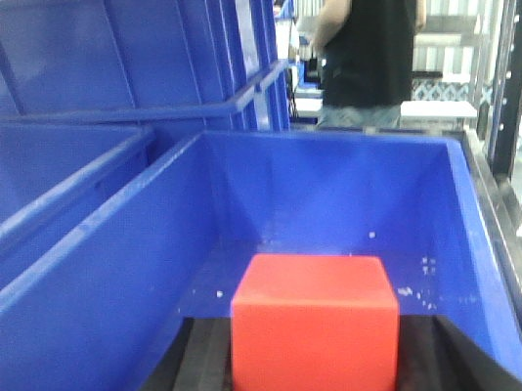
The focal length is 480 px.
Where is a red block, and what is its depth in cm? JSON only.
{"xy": [315, 346], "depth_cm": 10.0}
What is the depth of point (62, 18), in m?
0.625
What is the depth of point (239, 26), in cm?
66.5
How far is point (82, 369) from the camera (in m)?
0.415
